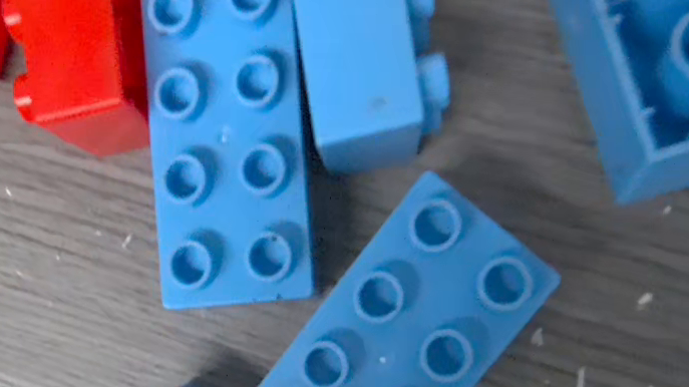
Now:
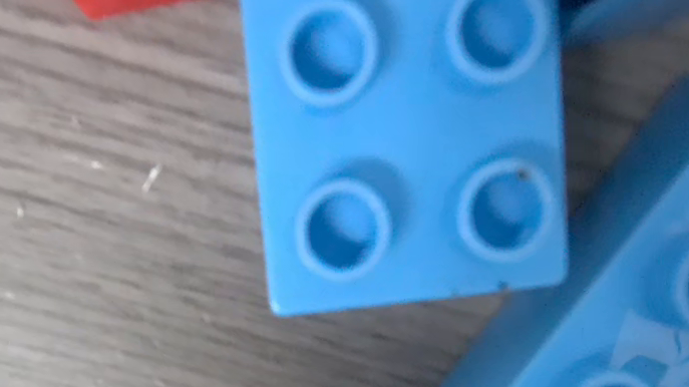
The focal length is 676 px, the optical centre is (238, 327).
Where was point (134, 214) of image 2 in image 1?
[117, 260]
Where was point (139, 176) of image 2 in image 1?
[120, 240]
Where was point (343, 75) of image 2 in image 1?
[191, 190]
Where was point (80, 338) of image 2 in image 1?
[85, 329]
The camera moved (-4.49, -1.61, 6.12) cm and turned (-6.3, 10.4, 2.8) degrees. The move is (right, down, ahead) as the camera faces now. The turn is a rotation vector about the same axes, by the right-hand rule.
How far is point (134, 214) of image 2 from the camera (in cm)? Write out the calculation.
Same point in image 1: (117, 260)
Lens distortion: small
With the camera's turn undone = (117, 260) rotated by (6.3, -10.4, -2.8) degrees = (-24, 188)
Disparity in x = -24 - 134 = -158 px
Pixels from centre = -24 - 238 = -262 px
Depth = (focal length · move right - pixels from centre · move ahead) / disparity = (676 · (-4.49) - (-262) · 6.12) / (-158) = (-3035.24 - (-1603.44)) / (-158) = -1431.8 / (-158) = 9.1 cm
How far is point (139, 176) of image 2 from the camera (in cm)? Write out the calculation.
Same point in image 1: (120, 240)
Lens distortion: small, but non-square pixels can throw off triangulation
Estimated depth ≈ 9.0 cm
